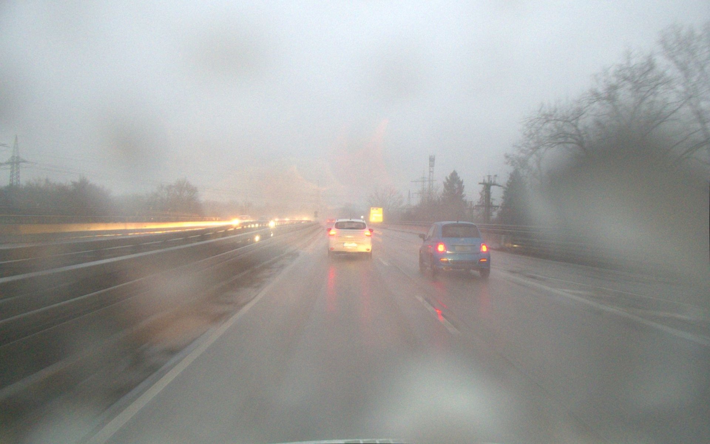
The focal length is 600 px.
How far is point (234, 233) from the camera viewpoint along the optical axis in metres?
24.2

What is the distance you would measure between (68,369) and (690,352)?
687 cm

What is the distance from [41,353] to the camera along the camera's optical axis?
5713mm

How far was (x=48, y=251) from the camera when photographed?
8.27 meters

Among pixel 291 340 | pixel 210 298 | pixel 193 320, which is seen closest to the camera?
pixel 291 340

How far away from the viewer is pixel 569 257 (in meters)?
24.3

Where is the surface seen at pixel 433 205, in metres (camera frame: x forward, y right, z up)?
(15.52, 1.90, 0.32)

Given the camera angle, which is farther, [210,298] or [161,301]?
[210,298]

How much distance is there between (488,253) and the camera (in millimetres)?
15394

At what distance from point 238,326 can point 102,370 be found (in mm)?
2767

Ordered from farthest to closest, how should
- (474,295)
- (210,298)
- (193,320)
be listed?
(474,295) → (210,298) → (193,320)

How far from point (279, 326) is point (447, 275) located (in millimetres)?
7695

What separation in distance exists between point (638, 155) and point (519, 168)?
19318mm

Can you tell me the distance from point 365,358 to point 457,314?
8.88 metres

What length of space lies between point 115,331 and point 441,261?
9669 mm

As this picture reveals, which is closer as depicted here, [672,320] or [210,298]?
[672,320]

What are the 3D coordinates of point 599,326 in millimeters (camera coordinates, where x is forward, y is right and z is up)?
(8989, 3587, -1556)

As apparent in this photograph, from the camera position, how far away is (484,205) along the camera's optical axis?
15.4 metres

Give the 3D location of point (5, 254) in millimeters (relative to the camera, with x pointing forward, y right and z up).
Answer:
(7104, -4225, -407)

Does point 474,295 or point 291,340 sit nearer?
point 291,340

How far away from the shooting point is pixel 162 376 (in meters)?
6.04

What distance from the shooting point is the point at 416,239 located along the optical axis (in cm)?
1549

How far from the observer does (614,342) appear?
24.6 feet
